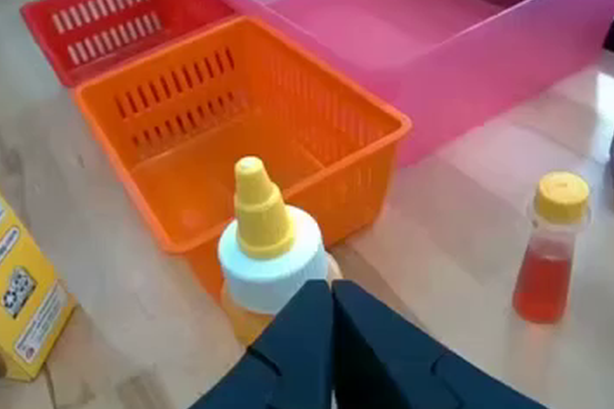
For the yellow-capped bottle at pixel 261,252, what's the left/right correction for the gripper?
1.7cm to the left
Which way to the orange basket at pixel 238,125 from the tool tip, left or right?
a) left
b) right
a
